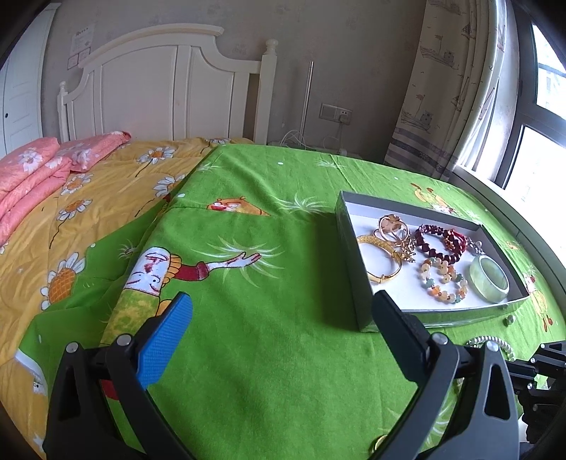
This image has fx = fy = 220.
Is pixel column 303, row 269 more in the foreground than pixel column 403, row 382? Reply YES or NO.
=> NO
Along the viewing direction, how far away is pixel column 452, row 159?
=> The distance between the lens and pixel column 452, row 159 is 23.4 in.
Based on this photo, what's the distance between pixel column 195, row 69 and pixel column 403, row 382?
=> The direct distance between pixel column 195, row 69 and pixel column 403, row 382 works out to 50.2 in.
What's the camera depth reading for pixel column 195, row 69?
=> The photo places pixel column 195, row 69 at a depth of 31.7 in.
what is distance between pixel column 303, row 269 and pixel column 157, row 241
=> The distance separating pixel column 303, row 269 and pixel column 157, row 241 is roughly 5.8 in.
